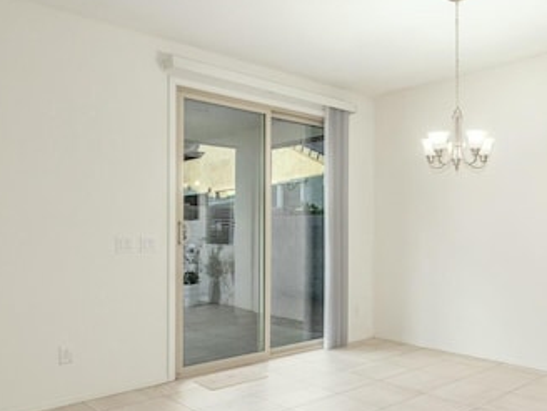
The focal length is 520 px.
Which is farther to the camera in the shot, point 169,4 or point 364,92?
point 364,92

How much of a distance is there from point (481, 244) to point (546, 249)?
637 millimetres

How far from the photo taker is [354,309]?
5.54 m

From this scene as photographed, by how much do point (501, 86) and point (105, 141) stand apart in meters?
3.28

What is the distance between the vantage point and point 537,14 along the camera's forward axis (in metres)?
3.38

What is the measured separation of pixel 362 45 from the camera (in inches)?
166

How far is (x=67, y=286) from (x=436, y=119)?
351 cm

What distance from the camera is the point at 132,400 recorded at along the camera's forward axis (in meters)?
3.91

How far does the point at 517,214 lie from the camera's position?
426 cm

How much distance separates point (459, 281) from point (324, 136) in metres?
2.02

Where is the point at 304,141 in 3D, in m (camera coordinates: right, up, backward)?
(0.34, 0.65, -5.40)

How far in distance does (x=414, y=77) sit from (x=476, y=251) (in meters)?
1.79

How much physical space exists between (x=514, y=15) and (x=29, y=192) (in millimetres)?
3469

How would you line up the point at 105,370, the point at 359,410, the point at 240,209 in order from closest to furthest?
the point at 359,410 < the point at 105,370 < the point at 240,209

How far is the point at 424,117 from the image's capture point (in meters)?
5.17

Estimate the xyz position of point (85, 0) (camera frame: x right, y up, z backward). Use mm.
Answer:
(-1169, 1316, -3750)

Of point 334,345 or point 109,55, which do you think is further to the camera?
point 334,345

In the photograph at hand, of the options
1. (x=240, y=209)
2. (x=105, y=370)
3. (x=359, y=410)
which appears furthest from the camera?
(x=240, y=209)

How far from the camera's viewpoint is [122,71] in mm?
4187

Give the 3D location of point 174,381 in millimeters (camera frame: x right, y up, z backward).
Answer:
(-758, -1410, -4341)

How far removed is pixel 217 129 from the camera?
4.78 m

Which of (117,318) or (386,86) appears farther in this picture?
(386,86)

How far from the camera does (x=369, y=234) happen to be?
571cm
